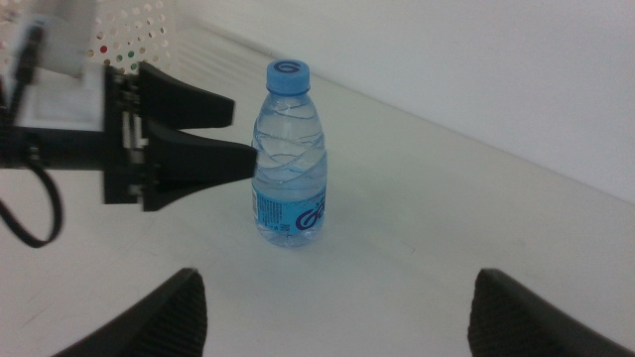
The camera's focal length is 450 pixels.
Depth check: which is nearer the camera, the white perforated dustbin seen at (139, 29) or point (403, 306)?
point (403, 306)
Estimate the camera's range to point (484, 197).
0.476 m
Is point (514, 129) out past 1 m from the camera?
no
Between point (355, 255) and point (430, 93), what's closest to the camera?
point (355, 255)
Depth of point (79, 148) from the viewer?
0.247 m
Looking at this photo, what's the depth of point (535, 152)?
0.522 m
